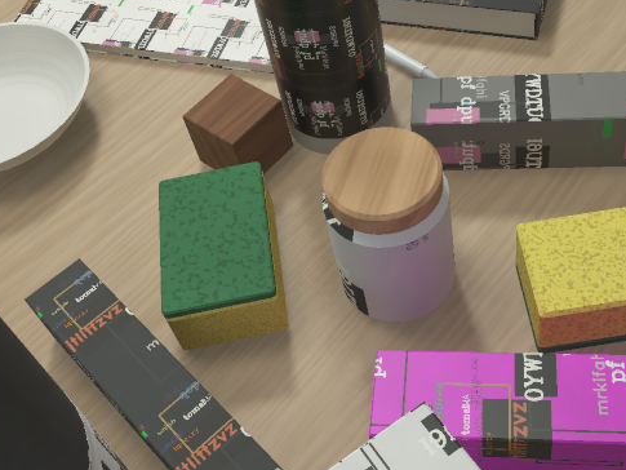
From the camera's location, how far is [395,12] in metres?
0.630

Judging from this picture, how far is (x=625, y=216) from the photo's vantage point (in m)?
0.465

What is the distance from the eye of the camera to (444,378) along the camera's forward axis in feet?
1.248

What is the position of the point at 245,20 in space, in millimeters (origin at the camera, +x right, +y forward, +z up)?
(-48, 650, 153)

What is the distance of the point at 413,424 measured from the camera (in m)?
0.225

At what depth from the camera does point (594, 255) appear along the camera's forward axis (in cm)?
45.4

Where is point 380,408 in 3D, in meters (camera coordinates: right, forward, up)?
(0.028, 0.378, -0.071)

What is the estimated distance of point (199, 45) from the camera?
642 millimetres

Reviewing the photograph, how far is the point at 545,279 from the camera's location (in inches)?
17.75

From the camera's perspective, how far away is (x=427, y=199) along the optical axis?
0.424 meters

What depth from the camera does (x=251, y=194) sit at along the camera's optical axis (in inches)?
20.23

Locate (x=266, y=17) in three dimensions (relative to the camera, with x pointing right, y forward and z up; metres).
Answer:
(-0.026, 0.500, 0.119)
